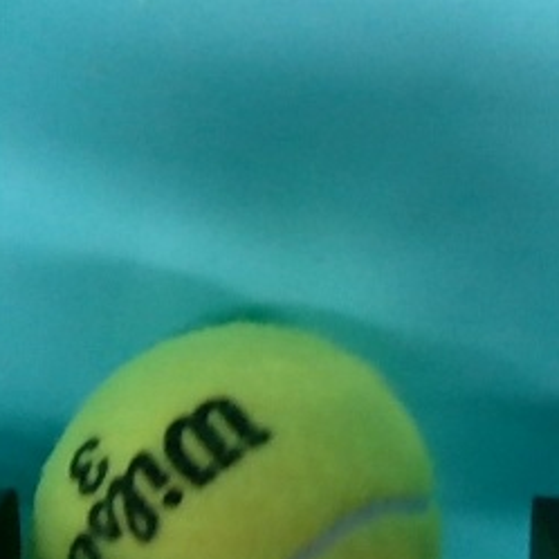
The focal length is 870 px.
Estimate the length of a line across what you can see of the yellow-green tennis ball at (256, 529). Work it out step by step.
Physical size: about 6.5 cm
Edges: (32, 529), (438, 529)
Size in the image = 438 - 32 = 406 px
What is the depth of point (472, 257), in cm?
17.1
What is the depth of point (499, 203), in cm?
16.8
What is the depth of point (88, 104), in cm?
15.7
